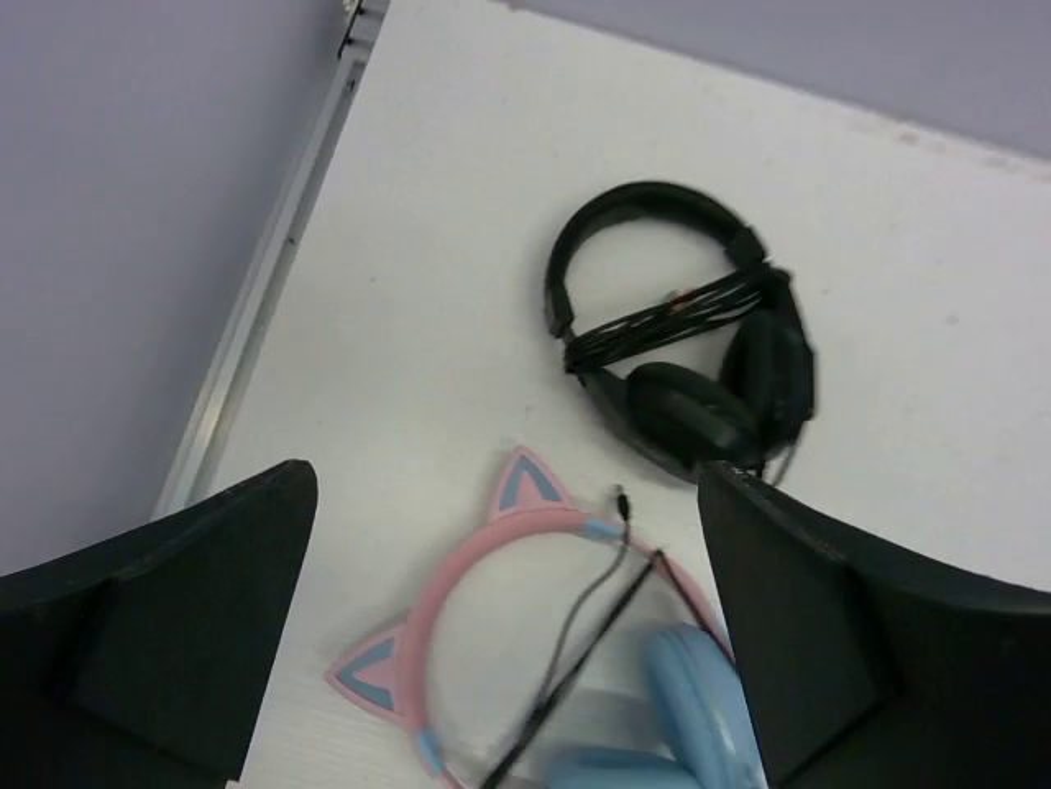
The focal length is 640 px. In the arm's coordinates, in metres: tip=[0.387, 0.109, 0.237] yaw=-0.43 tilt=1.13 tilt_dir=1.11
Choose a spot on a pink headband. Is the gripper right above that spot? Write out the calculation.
Pink headband: pixel (445, 576)
Going straight down, the gripper lands at: (499, 526)
Offset right in the image ≈ -0.031 m
Offset up in the image ≈ -0.028 m
Image right, in the arm's axes = (cos(yaw), sin(yaw)) = (cos(-0.43), sin(-0.43)) = (0.909, -0.417)
Image up, in the arm's axes = (-sin(yaw), cos(yaw)) = (0.417, 0.909)
Move = offset right × image right + offset up × image up = -0.031 × (0.909, -0.417) + (-0.028) × (0.417, 0.909) = (-0.040, -0.013) m
Goal = tip + move = (0.387, 0.109) + (-0.040, -0.013) = (0.347, 0.096) m
Length of the move = √((-0.040)² + (-0.013)²) = 0.042 m
Lined up (within 0.02 m)? 0.042 ≥ 0.02, so no
